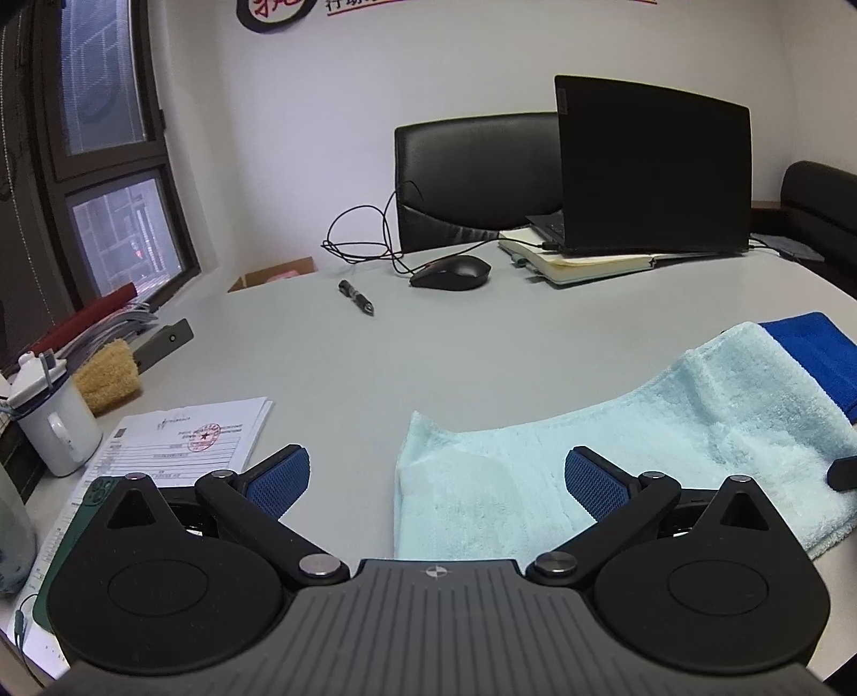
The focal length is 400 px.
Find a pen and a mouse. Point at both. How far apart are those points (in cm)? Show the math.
Pen: at (346, 288), depth ≈ 54.3 cm
Mouse: at (459, 271), depth ≈ 48.9 cm
Offset in the image plane ≈ 15.4 cm
Depth offset = 54.3 - 48.9 = 5.4 cm
Distance = √(offset in the image plane² + depth offset²) = √(15.4² + 5.4²) = 16.3 cm
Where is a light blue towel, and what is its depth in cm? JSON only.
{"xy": [733, 407], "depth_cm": 19.8}
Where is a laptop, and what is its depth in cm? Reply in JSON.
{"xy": [656, 163], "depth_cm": 40.4}
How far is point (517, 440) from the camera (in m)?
0.24
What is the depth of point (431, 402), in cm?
30.5
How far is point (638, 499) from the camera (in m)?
0.08
